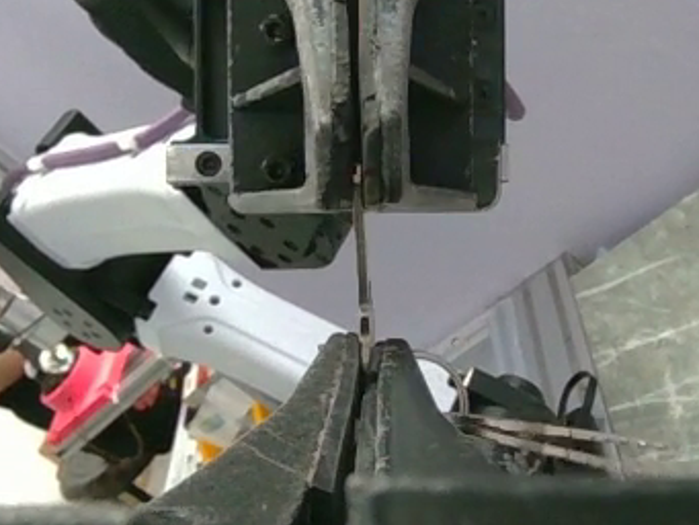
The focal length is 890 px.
the spot at (646, 25) observed depth	69.4 centimeters.
the spot at (337, 81) observed depth	14.6 centimeters.
depth at the spot at (470, 218)	80.7 centimeters.
range to the spot at (124, 417)	150.4 centimeters.
depth at the spot at (140, 144)	43.6 centimeters.
the spot at (527, 146) distance to camera	76.1 centimeters.
viewer distance to the spot at (369, 54)	14.8 centimeters.
